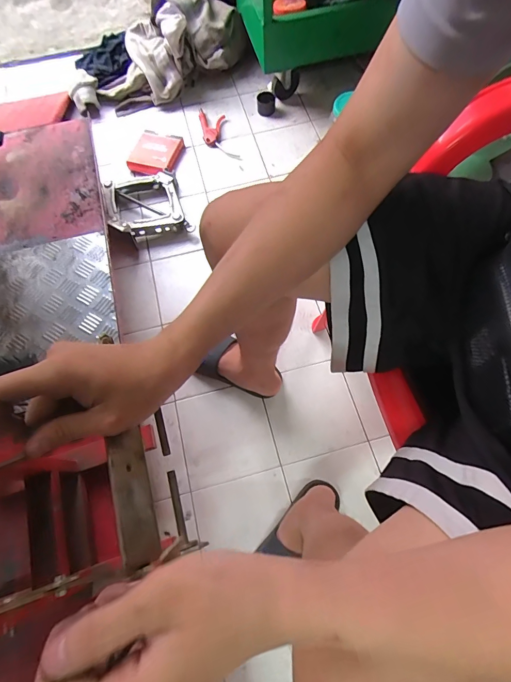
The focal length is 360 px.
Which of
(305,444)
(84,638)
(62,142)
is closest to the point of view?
(84,638)

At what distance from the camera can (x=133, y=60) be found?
1.141 m

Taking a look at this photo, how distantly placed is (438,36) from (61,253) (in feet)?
2.491

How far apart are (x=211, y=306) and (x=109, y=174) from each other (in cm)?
100.5

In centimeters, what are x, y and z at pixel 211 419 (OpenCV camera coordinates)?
(-9.6, 17.2, 80.8)

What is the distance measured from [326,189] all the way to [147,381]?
214 millimetres

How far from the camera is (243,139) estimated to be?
1.117 m

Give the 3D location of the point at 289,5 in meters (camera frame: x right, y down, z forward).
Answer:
(0.091, -0.902, 0.943)

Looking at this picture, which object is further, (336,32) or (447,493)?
(336,32)

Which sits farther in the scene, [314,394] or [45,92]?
[45,92]

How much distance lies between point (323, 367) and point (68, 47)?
1499mm

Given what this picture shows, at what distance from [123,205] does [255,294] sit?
874 mm

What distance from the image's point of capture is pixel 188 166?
3.442 feet

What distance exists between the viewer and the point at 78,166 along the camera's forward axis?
87.0 centimetres

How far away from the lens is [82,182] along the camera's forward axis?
84.1 cm

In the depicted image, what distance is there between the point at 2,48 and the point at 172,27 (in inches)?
28.68

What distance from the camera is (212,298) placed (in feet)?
0.979

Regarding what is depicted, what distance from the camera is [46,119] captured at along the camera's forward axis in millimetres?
1195

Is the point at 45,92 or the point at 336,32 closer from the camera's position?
the point at 336,32

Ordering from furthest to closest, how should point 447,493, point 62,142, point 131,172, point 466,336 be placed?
point 131,172 > point 62,142 > point 466,336 > point 447,493

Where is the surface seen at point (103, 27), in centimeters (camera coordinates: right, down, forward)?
(-56.2, -116.0, 130.5)

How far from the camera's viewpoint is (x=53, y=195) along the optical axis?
0.830m

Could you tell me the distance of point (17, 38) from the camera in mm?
1283
